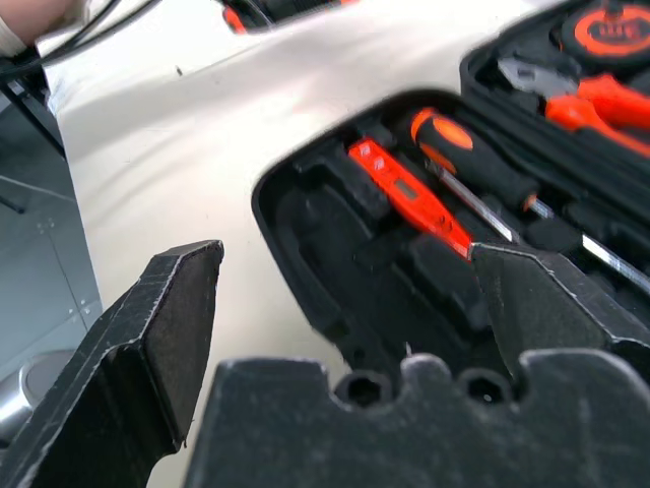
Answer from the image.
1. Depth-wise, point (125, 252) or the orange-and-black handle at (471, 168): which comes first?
That's the orange-and-black handle at (471, 168).
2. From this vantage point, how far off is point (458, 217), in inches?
Roughly 7.7 inches.
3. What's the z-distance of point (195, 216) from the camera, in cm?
Roughly 25.8 centimetres from the viewpoint.
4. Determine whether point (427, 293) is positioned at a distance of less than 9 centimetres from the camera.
No
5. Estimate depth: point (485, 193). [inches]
Roughly 8.1 inches.
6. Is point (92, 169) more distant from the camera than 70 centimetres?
No
